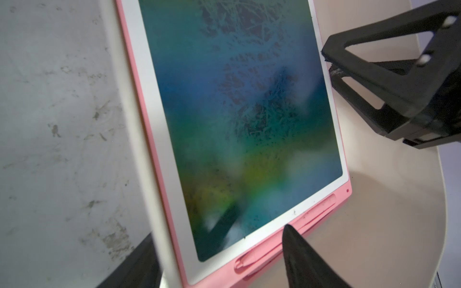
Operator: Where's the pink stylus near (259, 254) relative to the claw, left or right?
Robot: right
